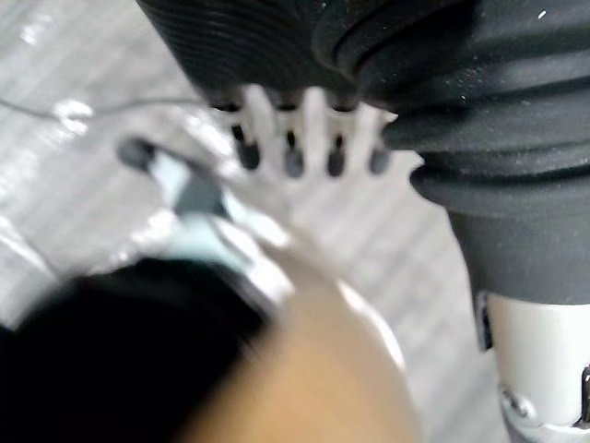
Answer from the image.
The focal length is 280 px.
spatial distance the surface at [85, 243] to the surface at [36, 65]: 14 inches
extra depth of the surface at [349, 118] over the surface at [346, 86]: 1 inch
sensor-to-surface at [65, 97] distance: 21 inches
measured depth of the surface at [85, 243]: 21 inches
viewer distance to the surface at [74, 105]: 21 inches
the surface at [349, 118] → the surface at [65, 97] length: 26 inches
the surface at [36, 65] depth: 21 inches
